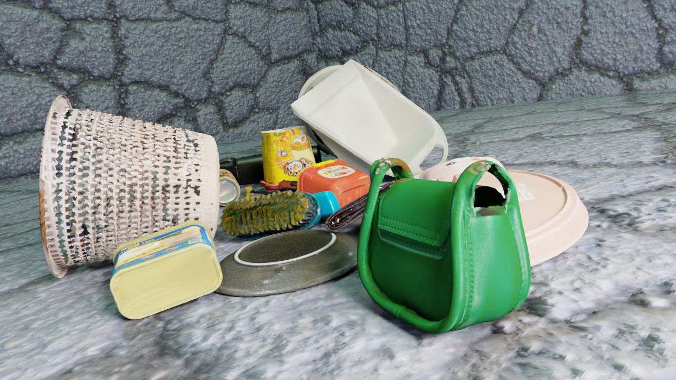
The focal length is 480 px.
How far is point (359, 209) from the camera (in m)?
0.584
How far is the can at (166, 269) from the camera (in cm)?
48.1
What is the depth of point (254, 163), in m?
1.084
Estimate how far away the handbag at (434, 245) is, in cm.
36.2
